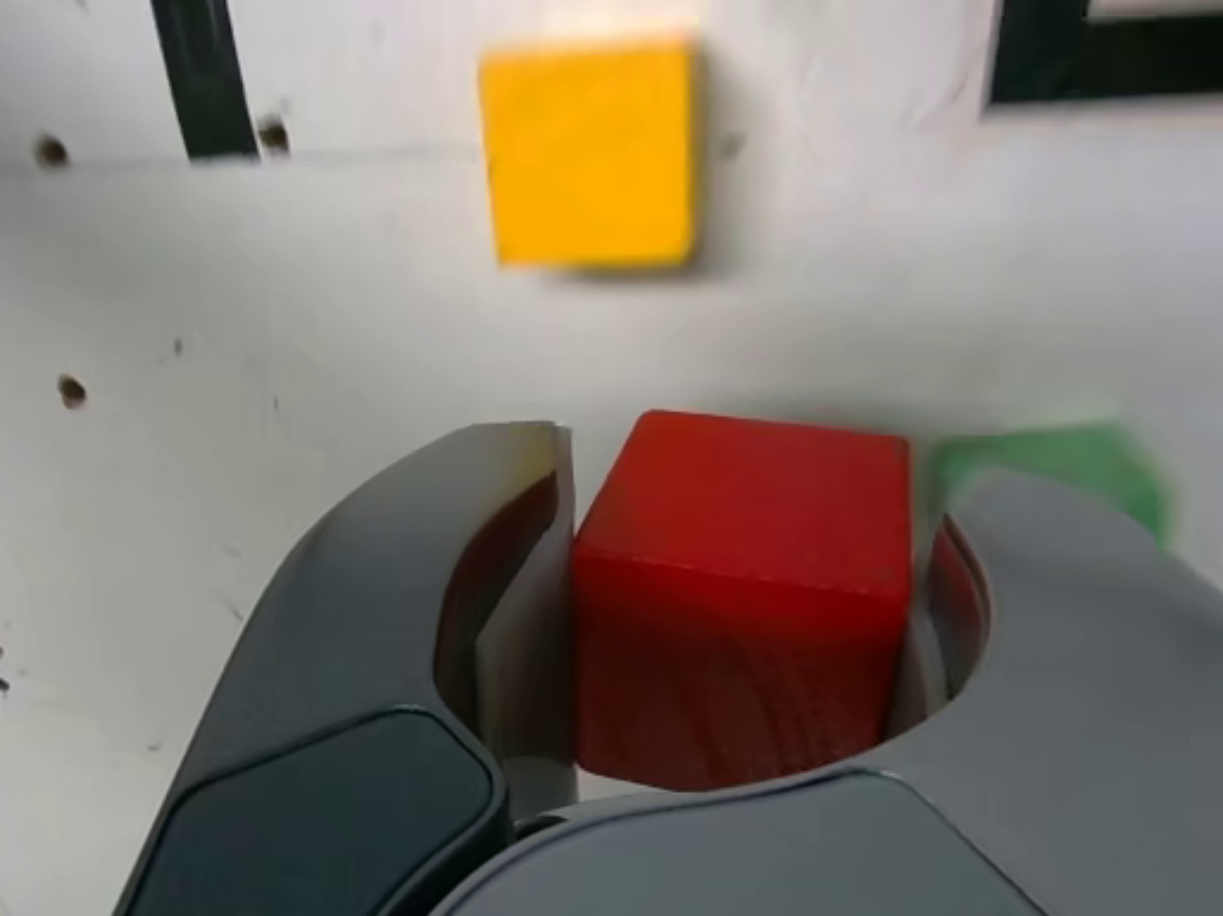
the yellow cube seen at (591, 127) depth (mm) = 181
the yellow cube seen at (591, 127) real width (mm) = 42
